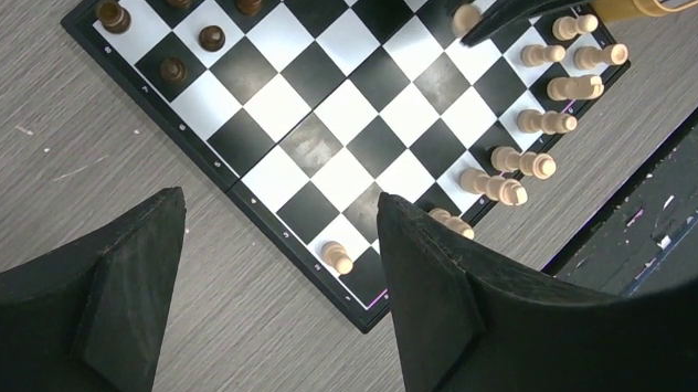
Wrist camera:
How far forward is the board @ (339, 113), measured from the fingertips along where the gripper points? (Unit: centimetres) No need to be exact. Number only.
13
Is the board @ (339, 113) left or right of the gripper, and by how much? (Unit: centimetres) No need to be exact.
right: 4
